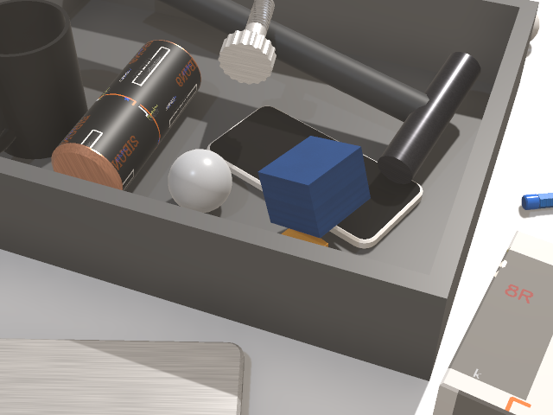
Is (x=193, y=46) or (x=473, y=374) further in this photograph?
(x=193, y=46)

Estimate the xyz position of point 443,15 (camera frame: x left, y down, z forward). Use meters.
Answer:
(-0.128, -0.147, 0.662)

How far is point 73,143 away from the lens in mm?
559

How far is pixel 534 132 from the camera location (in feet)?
2.132

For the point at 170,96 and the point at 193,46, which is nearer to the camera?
the point at 170,96

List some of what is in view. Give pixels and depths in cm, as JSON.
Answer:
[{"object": "block", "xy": [314, 185], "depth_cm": 50.8}, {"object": "ball", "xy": [200, 181], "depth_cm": 55.7}]

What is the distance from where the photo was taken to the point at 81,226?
1.696ft

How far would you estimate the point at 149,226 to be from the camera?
493 millimetres

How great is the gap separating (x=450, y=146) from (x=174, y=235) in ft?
0.798

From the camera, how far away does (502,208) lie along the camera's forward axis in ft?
1.946

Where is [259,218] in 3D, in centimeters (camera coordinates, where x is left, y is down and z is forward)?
(1.1, 0.7, 58.4)

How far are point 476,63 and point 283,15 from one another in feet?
0.575

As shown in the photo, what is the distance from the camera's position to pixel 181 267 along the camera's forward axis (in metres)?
0.509

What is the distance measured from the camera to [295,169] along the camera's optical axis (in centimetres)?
52.4

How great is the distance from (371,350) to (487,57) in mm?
288

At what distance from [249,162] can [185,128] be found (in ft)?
0.226

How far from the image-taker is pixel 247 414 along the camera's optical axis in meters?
0.480

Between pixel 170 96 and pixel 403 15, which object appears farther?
pixel 403 15
